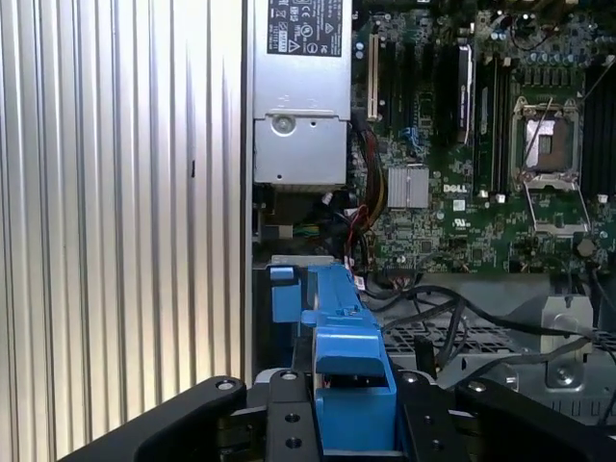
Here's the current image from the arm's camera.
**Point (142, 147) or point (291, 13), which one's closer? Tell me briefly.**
Comparing how far point (291, 13) and point (142, 147) are from the camera, the nearer is point (291, 13).

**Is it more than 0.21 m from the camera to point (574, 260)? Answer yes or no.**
yes

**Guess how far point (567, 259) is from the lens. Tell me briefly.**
The depth of point (567, 259) is 0.427 m.

